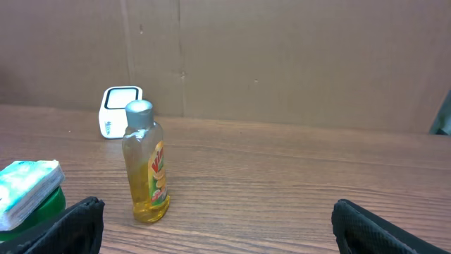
Order the white barcode scanner and the yellow bottle by distance to the camera: which is closest? Answer in a sentence.
I'd say the yellow bottle.
Measure the width of the yellow bottle from the image. (in inches) Tell me briefly.
1.8 inches
The white barcode scanner at (120, 95) to the yellow bottle at (143, 150), how far, in inches? Tell me briefly.
About 12.9 inches.
